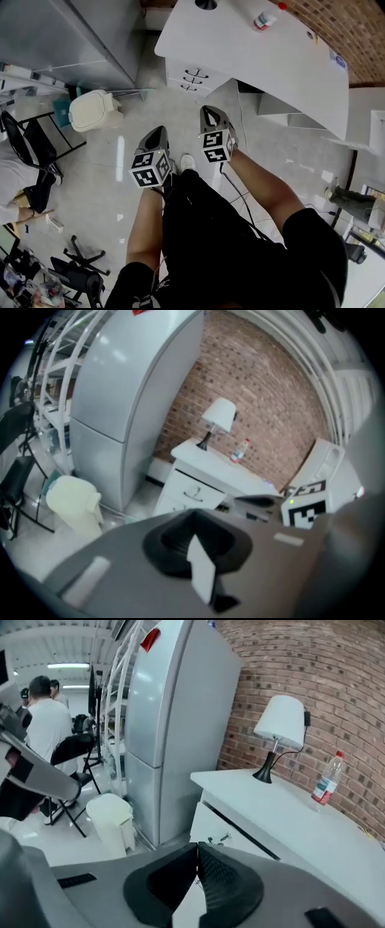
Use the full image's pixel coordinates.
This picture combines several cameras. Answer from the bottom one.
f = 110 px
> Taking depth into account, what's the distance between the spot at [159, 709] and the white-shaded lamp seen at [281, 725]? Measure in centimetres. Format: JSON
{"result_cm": 45.2}
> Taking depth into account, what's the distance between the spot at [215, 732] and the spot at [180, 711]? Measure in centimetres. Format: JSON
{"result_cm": 31.8}
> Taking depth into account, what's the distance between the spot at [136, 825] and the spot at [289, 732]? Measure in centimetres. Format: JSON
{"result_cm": 115.2}
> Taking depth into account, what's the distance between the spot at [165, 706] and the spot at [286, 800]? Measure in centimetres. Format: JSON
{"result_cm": 57.8}
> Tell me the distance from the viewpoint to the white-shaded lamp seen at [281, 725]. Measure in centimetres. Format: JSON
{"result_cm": 32.7}
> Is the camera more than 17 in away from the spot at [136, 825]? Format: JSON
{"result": true}
